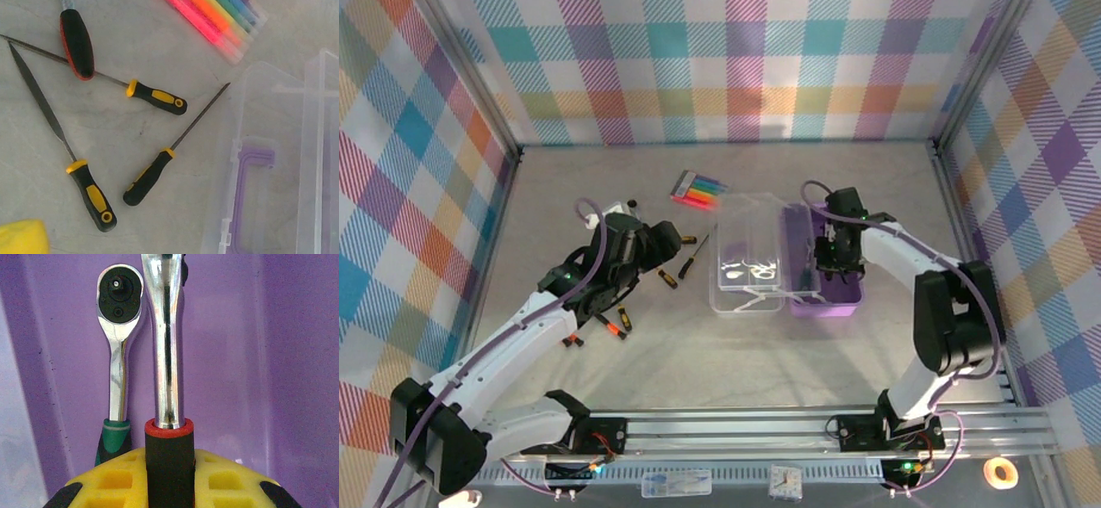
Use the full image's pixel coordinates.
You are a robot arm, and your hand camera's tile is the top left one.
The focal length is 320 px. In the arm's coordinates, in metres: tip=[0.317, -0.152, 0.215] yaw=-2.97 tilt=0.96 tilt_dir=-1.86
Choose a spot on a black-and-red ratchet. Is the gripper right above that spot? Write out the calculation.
Black-and-red ratchet: at (73, 21)
Where the gripper would land: (65, 239)
Error right in the image: about -0.023 m, ignoring height (the point only appears right of the landing spot because of the viewpoint)
Error up in the image: about 0.177 m
Image right, in the arm's axes = (cos(yaw), sin(yaw)) = (cos(-2.97), sin(-2.97)) = (-0.985, -0.171)
Image up, in the arm's axes = (-sin(yaw), cos(yaw)) = (0.171, -0.985)
Move = error right * image right + error up * image up = -0.023 * (-0.985, -0.171) + 0.177 * (0.171, -0.985) = (0.053, -0.170) m
Goal = tip + move = (0.317, -0.152) + (0.053, -0.170) = (0.370, -0.322) m
Distance to move = sqrt(0.053^2 + (-0.170)^2) = 0.178 m
Lined up (within 0.02 m)? 0.178 >= 0.02, so no
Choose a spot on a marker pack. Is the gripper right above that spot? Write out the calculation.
Marker pack: at (208, 0)
Where the gripper would land: (65, 239)
Error right in the image: about 0.116 m
Error up in the image: about 0.257 m
Image right, in the arm's axes = (cos(yaw), sin(yaw)) = (cos(-2.97), sin(-2.97)) = (-0.985, -0.171)
Image up, in the arm's axes = (-sin(yaw), cos(yaw)) = (0.171, -0.985)
Move = error right * image right + error up * image up = 0.116 * (-0.985, -0.171) + 0.257 * (0.171, -0.985) = (-0.070, -0.273) m
Goal = tip + move = (0.317, -0.152) + (-0.070, -0.273) = (0.247, -0.425) m
Distance to move = sqrt((-0.070)^2 + (-0.273)^2) = 0.282 m
Lined up (within 0.02 m)? 0.282 >= 0.02, so no
